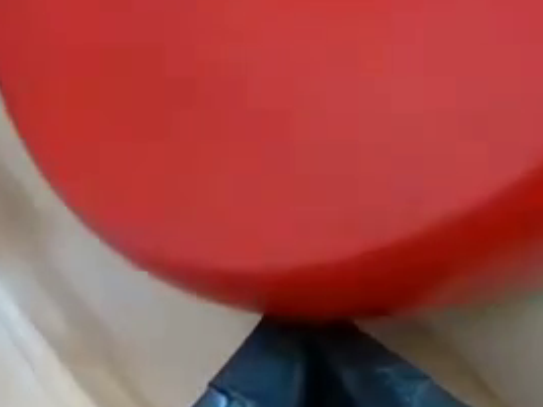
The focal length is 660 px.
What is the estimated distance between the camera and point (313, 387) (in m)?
0.09

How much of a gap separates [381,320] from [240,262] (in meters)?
0.03

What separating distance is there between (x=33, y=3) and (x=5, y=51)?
1.1cm

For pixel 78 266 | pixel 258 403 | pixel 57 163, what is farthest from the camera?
pixel 78 266

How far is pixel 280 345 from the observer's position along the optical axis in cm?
8.6

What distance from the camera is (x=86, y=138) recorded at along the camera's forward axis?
11.3 centimetres

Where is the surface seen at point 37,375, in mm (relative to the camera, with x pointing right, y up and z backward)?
(-65, -48, -178)

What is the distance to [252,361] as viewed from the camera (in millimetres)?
81

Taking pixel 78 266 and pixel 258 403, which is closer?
pixel 258 403

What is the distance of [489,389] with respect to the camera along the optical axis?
101 mm

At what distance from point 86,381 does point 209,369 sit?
45 millimetres

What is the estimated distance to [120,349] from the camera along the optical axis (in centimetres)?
15.7

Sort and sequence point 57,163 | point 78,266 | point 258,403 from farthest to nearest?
point 78,266, point 57,163, point 258,403

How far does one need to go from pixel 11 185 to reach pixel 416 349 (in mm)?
124

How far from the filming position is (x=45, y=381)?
0.18 m

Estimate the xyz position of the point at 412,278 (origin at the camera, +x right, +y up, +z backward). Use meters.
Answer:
(0.018, -0.009, -0.084)

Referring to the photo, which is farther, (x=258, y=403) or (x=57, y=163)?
(x=57, y=163)

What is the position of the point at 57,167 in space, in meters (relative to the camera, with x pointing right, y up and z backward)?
(-0.038, 0.006, -0.114)

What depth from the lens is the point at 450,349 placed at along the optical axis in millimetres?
105

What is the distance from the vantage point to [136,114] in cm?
10.9

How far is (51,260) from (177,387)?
0.05 m
